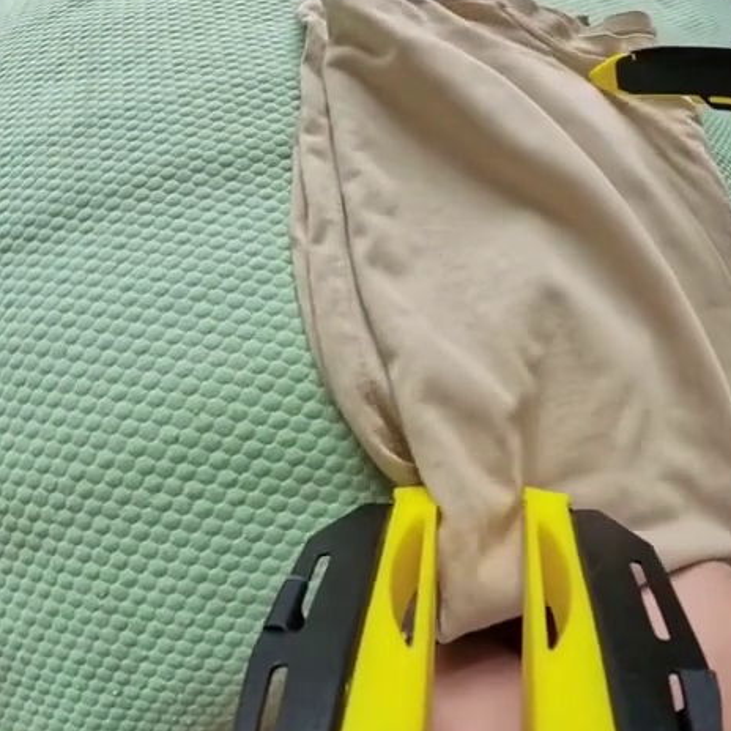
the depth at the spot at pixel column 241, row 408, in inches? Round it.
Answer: Looks like 7 inches.
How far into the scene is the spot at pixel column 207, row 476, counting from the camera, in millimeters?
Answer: It's 170 millimeters away.
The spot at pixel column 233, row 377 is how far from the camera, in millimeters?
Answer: About 176 millimeters from the camera.
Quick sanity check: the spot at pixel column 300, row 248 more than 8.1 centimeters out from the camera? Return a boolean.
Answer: True
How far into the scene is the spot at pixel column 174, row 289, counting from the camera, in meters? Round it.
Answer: Its depth is about 0.18 meters.
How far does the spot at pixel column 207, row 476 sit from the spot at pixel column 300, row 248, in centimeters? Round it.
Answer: Roughly 10 centimeters in a straight line.
